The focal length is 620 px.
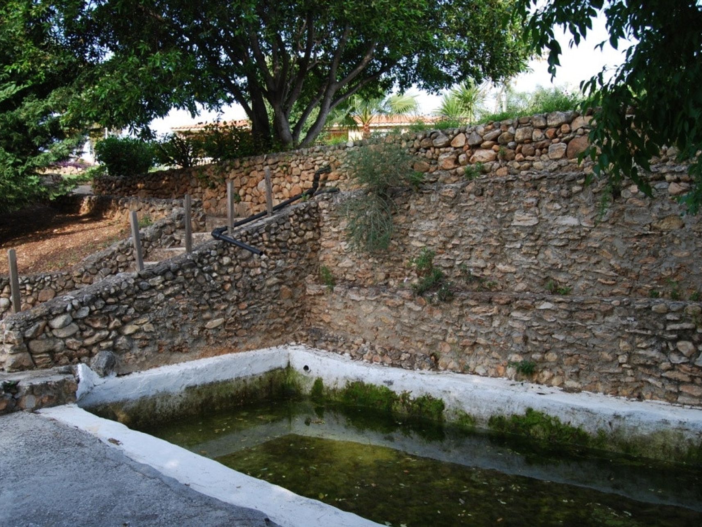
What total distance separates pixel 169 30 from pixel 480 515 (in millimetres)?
11065

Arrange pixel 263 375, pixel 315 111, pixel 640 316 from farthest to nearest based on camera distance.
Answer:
pixel 315 111 > pixel 263 375 > pixel 640 316

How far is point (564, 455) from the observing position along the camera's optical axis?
646 centimetres

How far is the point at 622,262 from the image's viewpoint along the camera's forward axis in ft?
23.4

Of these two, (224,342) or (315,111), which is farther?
(315,111)

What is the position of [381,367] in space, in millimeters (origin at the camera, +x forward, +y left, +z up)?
(8532, -420, -1421)

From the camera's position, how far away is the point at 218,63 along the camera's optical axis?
13586mm

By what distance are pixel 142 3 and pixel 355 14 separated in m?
3.93

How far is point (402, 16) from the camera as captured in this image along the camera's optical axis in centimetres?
1188

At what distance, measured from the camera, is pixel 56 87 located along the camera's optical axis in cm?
1339

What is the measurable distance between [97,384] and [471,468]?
438 cm

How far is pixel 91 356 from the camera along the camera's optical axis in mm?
7712

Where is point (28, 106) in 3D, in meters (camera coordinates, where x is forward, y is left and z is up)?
(12.02, 6.28, 3.07)

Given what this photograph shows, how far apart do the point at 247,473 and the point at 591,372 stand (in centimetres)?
388

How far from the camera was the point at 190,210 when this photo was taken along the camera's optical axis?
30.5 feet

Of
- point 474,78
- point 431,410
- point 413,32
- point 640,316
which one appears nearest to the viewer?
point 640,316

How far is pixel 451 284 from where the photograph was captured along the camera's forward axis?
846cm

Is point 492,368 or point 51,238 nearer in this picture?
point 492,368

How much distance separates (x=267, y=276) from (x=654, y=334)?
18.0ft

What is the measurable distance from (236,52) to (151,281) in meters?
7.28

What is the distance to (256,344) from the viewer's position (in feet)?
31.1

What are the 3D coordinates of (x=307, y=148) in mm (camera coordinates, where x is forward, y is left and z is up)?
(11410, 805, 2107)

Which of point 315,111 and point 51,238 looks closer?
point 51,238
